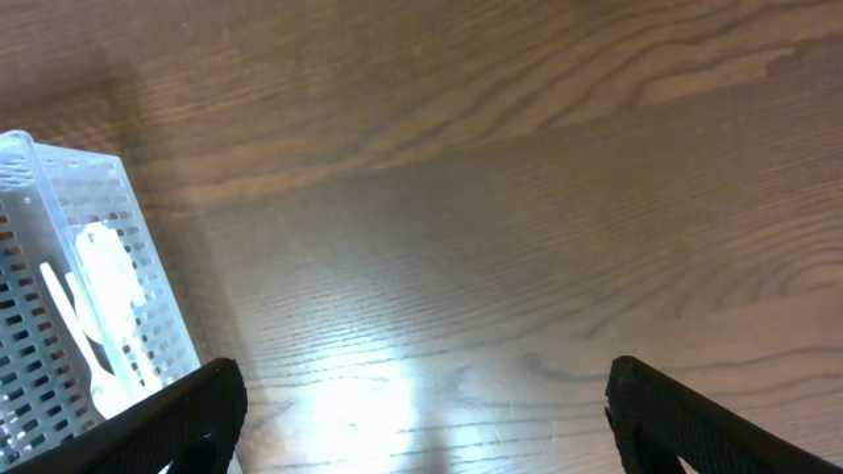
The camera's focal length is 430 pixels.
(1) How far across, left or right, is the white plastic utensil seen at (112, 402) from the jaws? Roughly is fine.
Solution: Left: 27cm
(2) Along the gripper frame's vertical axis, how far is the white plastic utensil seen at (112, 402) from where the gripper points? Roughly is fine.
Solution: Down: 22cm
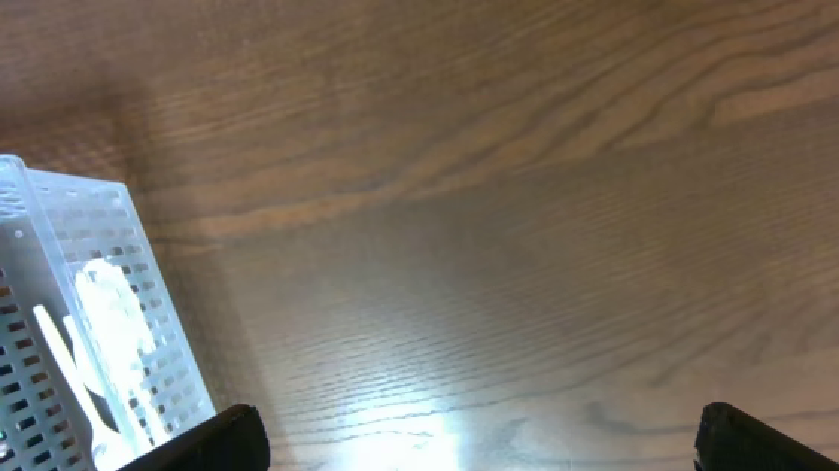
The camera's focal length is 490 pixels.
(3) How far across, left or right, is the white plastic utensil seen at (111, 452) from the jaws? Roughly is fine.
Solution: Left: 28cm
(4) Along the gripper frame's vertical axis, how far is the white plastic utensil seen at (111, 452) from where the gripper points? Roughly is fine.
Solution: Down: 21cm
